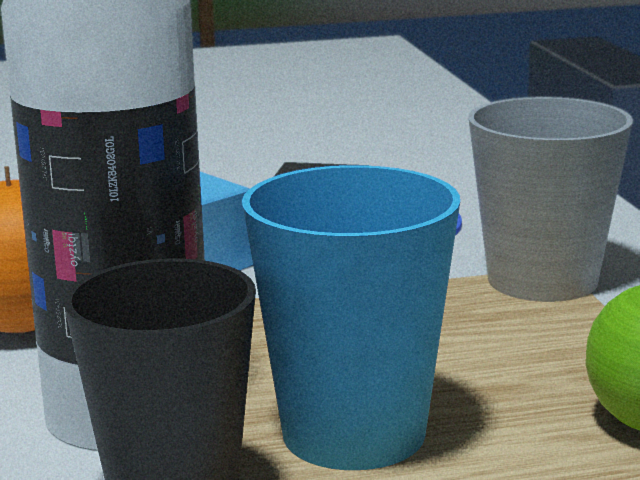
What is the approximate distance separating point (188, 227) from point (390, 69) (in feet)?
2.295

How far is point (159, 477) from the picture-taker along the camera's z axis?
48.6 cm

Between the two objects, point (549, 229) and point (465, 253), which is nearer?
point (549, 229)

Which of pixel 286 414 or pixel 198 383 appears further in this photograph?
pixel 286 414

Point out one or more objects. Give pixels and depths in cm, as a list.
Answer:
- cup [352, 305]: 50.3 cm

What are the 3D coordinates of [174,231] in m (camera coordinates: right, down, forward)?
(-0.060, -0.004, 0.538)

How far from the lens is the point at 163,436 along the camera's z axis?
0.477 m

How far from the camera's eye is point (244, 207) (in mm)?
522

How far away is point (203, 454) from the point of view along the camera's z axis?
0.487 metres

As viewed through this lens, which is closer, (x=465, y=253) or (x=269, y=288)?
(x=269, y=288)

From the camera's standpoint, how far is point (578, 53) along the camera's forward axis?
2.730m

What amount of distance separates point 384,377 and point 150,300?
99 millimetres

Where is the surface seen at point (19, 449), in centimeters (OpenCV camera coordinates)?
(-13.0, 9.1, 56.3)

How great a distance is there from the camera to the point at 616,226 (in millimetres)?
809

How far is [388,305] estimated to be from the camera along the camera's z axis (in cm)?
50.6

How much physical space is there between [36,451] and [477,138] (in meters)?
0.279

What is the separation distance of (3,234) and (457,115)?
511mm

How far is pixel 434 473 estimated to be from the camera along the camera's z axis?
1.760 ft
